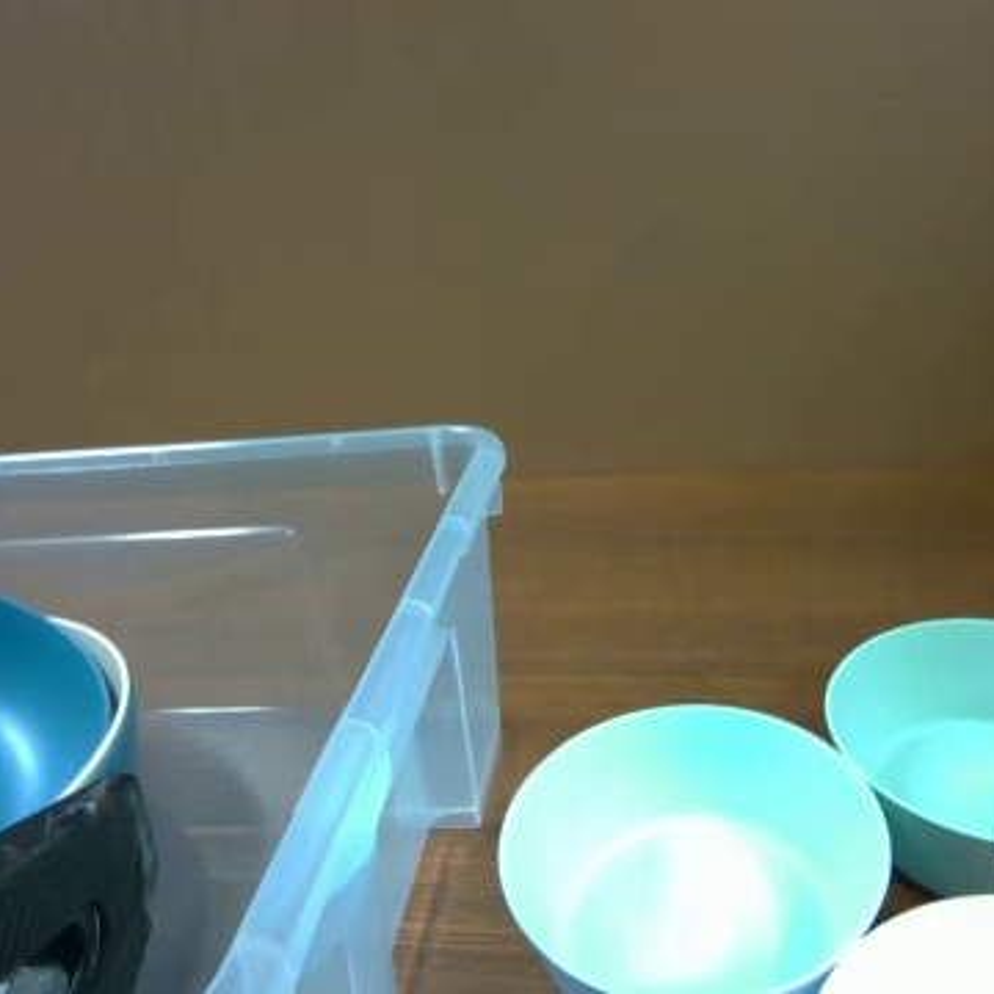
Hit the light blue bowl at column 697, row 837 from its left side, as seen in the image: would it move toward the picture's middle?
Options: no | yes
no
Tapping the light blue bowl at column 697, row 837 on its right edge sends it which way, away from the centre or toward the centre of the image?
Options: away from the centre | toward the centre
toward the centre
